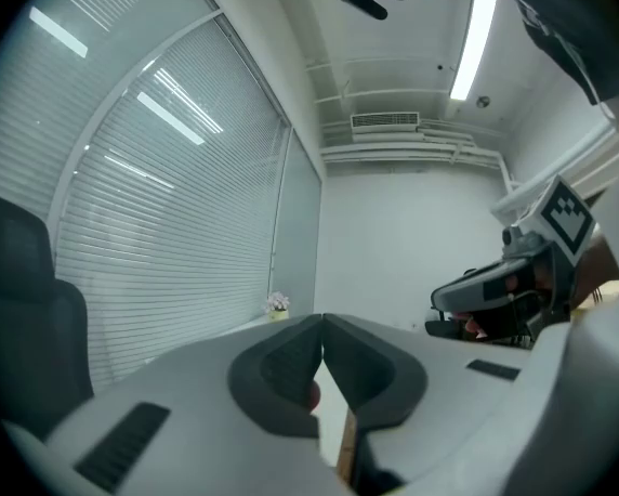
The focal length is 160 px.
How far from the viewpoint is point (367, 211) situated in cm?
212.0

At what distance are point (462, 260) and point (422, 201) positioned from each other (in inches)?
38.84

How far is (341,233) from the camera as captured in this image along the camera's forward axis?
2.139 m

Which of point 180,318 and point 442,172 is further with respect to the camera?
point 442,172

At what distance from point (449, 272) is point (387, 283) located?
86.5 cm

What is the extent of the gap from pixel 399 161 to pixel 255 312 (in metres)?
2.795

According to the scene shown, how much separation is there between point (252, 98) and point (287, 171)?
0.625m

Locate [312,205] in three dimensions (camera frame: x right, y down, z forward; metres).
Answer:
(0.030, -0.517, 1.922)

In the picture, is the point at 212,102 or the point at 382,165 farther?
the point at 382,165

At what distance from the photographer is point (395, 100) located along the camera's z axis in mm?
1657

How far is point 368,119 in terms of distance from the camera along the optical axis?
158.9 centimetres

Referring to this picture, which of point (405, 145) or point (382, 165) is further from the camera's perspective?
point (382, 165)

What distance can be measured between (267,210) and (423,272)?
6.357 ft

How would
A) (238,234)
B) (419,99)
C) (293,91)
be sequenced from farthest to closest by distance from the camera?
1. (419,99)
2. (293,91)
3. (238,234)

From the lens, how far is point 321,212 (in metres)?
2.280

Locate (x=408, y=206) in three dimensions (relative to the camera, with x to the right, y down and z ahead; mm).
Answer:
(1379, -569, 1992)

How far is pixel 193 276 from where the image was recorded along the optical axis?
0.599 metres

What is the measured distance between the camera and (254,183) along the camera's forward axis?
93.3 cm

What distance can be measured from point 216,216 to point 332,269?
62.89 inches

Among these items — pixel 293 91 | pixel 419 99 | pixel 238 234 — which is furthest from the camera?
pixel 419 99

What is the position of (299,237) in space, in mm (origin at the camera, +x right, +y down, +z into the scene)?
(-101, -100, 1580)

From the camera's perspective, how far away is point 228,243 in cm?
78.0

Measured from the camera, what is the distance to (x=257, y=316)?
985 mm
